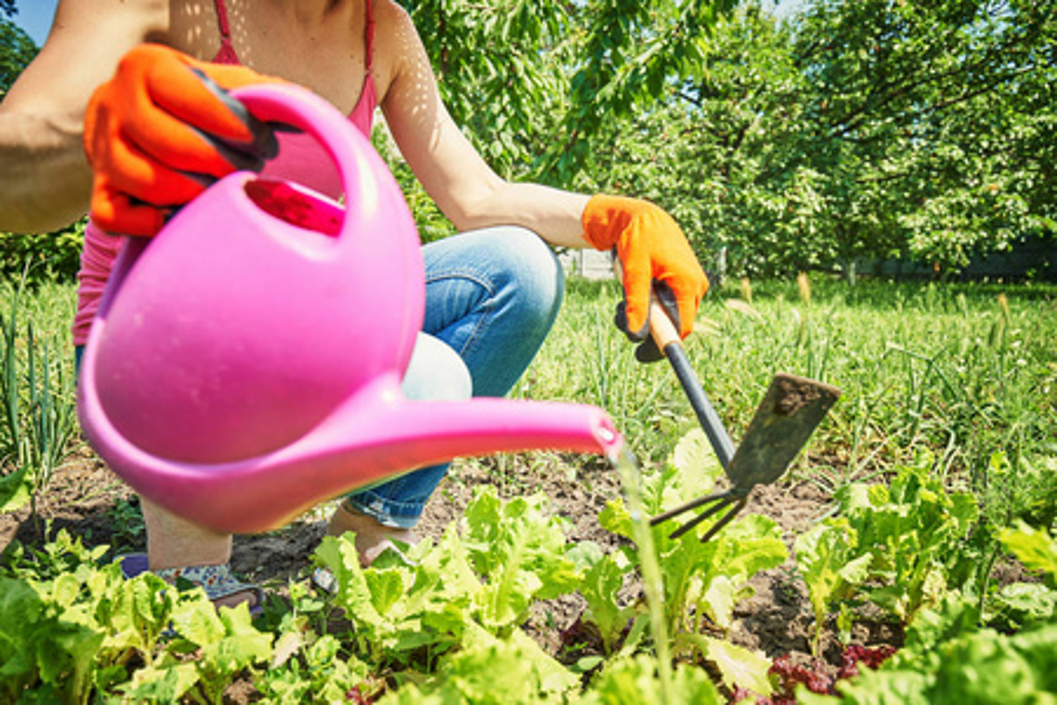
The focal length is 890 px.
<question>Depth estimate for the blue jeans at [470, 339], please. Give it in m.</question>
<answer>Depth: 1.218 m.</answer>
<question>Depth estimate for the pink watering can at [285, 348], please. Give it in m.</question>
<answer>Depth: 0.626 m.</answer>
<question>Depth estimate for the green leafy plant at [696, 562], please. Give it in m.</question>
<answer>Depth: 0.984 m.</answer>
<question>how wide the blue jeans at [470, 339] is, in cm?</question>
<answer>Just about 43.7 cm.</answer>
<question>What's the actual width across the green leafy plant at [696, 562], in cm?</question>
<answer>Probably around 23.0 cm.</answer>
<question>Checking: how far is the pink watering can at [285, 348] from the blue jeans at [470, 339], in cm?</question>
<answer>Straight line: 60.0 cm.</answer>
